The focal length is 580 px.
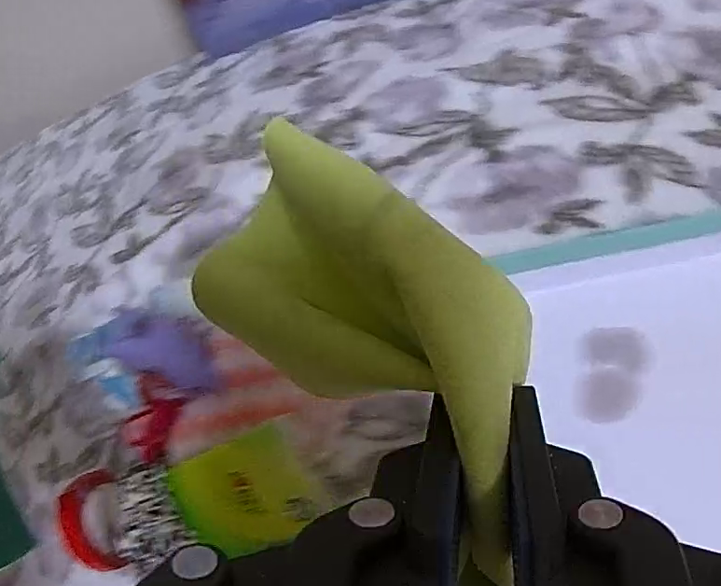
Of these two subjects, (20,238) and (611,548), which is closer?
(611,548)

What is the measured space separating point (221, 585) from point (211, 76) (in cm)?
54.1

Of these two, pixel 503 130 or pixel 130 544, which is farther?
pixel 503 130

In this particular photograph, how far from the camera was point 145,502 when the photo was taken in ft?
0.85

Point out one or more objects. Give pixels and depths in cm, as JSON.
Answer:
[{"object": "limp green cloth", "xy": [374, 285], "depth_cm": 12.5}]

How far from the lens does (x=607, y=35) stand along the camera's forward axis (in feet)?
1.10

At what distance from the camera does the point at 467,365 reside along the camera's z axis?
0.11 metres

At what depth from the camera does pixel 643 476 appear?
202mm

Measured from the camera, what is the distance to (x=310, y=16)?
0.50m

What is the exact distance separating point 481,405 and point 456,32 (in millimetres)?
377

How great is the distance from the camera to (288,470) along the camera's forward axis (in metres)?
0.23

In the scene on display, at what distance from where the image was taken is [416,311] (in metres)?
0.11

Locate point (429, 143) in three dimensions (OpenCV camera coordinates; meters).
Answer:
(0.042, -0.094, 0.350)

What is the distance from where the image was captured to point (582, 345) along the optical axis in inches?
9.49

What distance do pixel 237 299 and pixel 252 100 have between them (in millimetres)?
367

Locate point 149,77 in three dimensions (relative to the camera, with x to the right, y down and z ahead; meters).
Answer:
(-0.254, -0.238, 0.601)

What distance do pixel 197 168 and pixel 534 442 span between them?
41.2 centimetres

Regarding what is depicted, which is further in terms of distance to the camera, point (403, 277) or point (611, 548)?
point (403, 277)
